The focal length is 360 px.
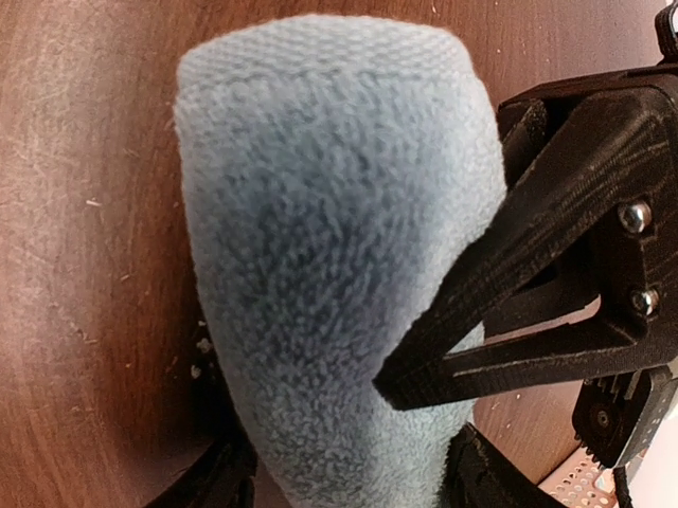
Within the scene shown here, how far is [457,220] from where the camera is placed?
0.189 ft

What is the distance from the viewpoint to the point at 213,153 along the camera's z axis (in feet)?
0.167

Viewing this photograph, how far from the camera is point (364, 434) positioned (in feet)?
0.219

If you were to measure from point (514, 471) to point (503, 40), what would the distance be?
0.482 feet

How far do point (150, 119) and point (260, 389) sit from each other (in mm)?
61

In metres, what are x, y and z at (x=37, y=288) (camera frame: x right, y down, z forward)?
(-0.069, 0.008, 0.060)

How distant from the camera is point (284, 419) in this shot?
0.064m

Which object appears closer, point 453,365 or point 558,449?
point 453,365

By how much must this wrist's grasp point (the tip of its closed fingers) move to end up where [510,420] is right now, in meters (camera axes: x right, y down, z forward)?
(0.094, 0.043, 0.084)

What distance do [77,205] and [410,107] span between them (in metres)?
0.070

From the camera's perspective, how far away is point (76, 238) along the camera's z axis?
0.210ft

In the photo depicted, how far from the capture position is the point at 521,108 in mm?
80

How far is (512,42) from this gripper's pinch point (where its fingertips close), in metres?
0.159

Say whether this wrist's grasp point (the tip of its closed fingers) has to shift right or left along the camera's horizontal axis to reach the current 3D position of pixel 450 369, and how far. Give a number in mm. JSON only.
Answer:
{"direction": "right", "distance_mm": 19}

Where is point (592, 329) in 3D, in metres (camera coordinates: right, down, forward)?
(0.057, 0.018, 0.068)

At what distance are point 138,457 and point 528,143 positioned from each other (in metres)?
0.134

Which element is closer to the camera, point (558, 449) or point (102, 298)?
point (102, 298)

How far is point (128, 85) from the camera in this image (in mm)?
63

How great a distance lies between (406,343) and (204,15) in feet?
0.277

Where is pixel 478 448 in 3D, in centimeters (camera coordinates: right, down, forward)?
(3.2, 4.7, 7.3)

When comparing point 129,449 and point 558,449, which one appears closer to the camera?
point 129,449

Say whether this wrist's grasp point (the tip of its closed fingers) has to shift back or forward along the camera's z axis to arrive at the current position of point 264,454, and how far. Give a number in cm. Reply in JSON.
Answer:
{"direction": "back", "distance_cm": 2.3}

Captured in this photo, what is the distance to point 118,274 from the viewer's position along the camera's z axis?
2.77 inches

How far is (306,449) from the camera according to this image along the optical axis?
0.066 metres

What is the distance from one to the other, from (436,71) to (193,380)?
8.8cm
